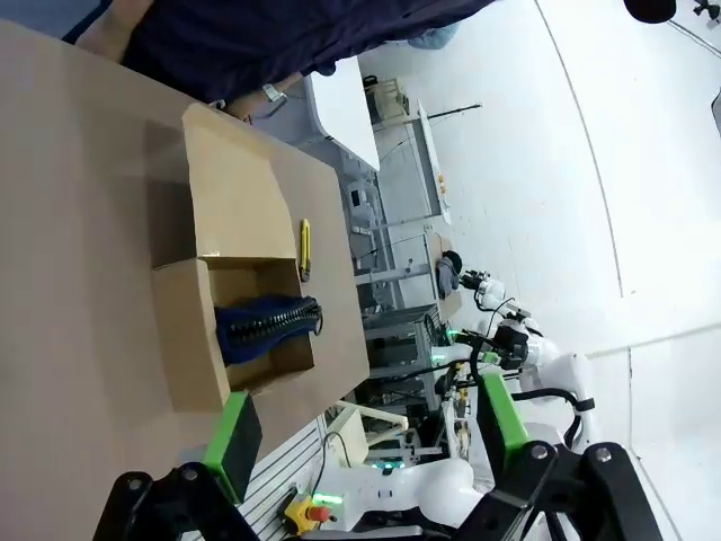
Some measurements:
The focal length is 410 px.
the spot at <500, 99>-the box at <189, 353> closer to camera = The box at <189, 353>
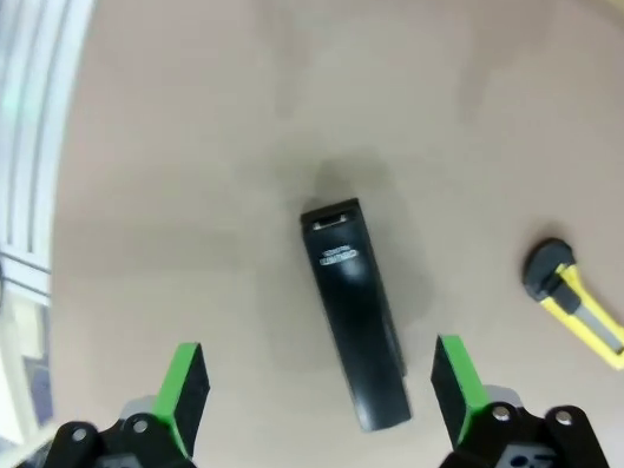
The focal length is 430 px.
the stapler at <356, 314>-the knife at <582, 303> closer to camera = The stapler
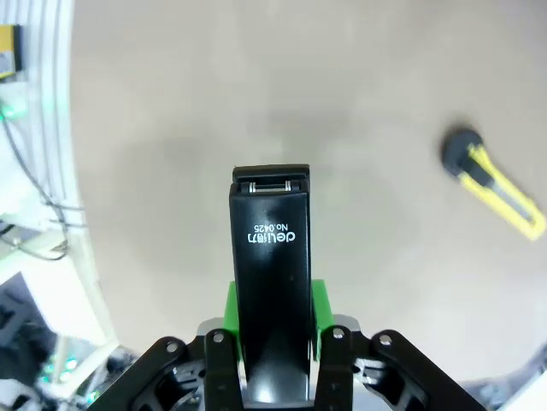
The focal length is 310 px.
the spot at <76, 281>-the black stapler at <272, 283> closer to camera = The black stapler at <272, 283>
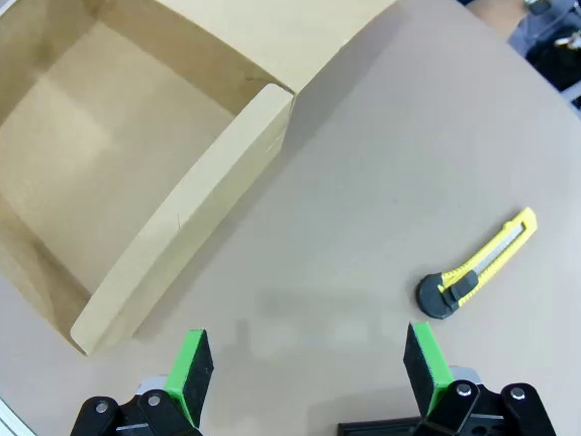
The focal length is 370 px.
the yellow-and-black utility knife at <480, 272>-the spot at <228, 57> closer to camera = The spot at <228, 57>
